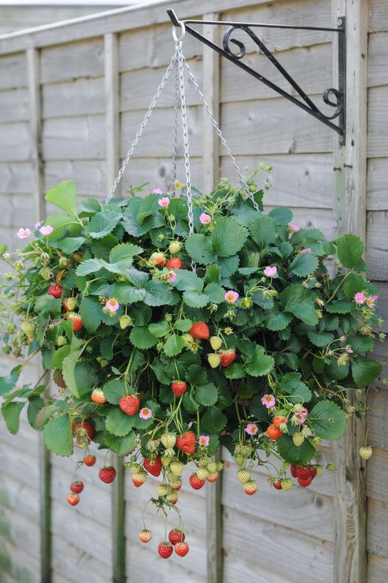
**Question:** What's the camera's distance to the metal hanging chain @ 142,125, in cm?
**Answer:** 185

